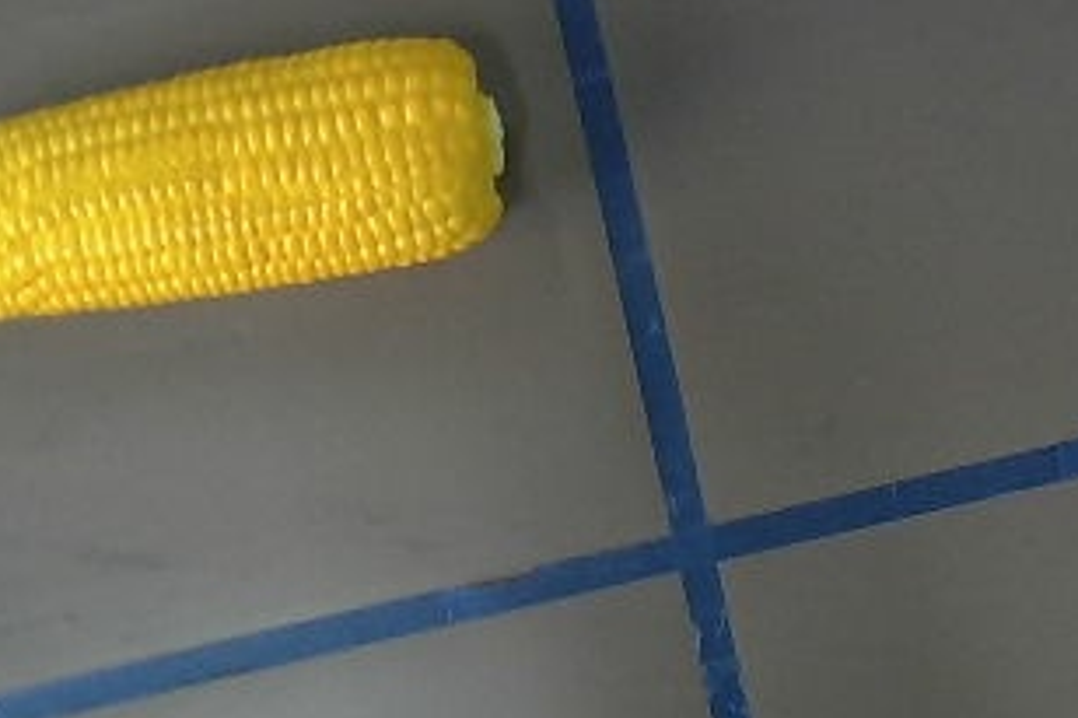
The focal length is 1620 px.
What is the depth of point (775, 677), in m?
0.425
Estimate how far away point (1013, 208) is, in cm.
41.0
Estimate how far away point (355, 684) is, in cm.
42.4
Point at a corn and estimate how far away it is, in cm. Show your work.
Location: (348, 159)
Edge pixels: (102, 96), (136, 303)
Size in pixels = √((136 - 102)² + (303 - 96)²) = 210 px
Real size ≈ 4.7 cm
Depth = focal length × real size / size in pixels = 1620 × 4.7 / 210 = 36.3 cm
